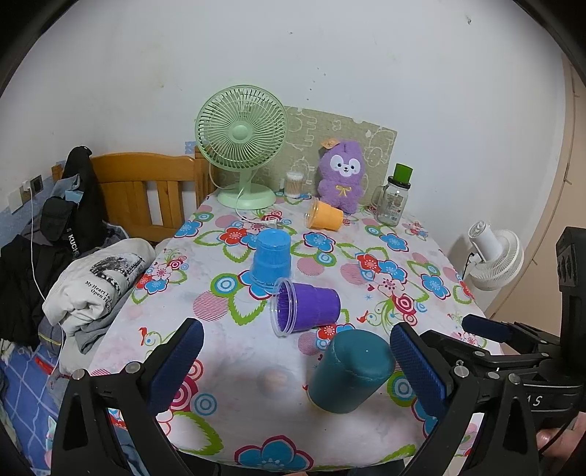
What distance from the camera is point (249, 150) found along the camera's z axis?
471 mm

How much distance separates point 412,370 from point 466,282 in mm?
977

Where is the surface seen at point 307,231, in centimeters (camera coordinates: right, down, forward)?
(3.0, -5.5, 54.0)

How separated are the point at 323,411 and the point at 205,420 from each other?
135mm

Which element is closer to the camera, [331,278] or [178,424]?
[178,424]

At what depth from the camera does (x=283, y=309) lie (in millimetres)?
321

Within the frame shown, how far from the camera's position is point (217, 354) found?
0.259m

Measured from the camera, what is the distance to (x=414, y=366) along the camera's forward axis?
8.2 centimetres

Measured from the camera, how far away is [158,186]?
687 millimetres

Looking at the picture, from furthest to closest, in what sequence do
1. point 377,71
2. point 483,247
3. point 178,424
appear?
point 483,247 > point 377,71 > point 178,424

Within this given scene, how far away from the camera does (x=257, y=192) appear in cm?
64.8

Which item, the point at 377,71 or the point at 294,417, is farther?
the point at 377,71

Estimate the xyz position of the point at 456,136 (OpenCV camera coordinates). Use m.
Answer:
(0.594, -0.437, 0.585)

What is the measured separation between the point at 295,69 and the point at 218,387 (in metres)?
0.771

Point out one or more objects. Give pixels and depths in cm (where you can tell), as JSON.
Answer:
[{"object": "orange cup", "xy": [324, 216], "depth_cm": 52.3}, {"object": "white fan", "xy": [494, 256]}, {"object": "glass jar", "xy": [394, 199]}, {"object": "teal cup", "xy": [349, 371], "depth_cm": 16.0}, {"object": "blue cup", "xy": [272, 261], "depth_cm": 34.6}, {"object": "purple plush toy", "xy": [340, 175], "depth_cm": 61.6}]

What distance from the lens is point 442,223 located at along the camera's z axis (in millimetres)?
796

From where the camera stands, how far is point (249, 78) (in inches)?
20.41

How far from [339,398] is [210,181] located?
700 millimetres
